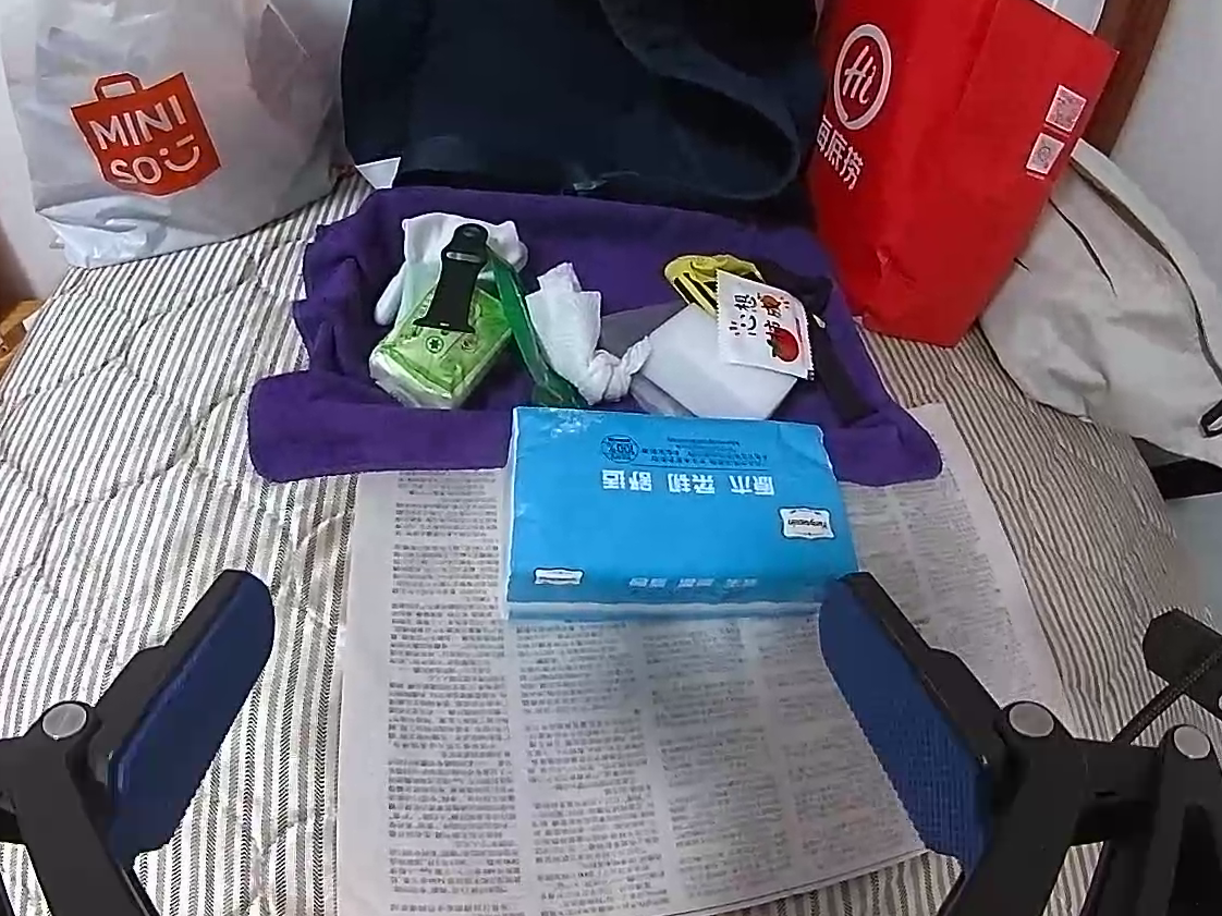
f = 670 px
Operator: Discarding the one that sits higher in the picture, which of the blue tissue pack or the white tissue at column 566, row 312 is kept? Answer in JSON.
Robot: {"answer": "the blue tissue pack"}
Operator: Would the purple towel at column 325, row 419 have to move leftward in the picture to reach its centre? Answer in JSON.
Robot: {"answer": "no"}
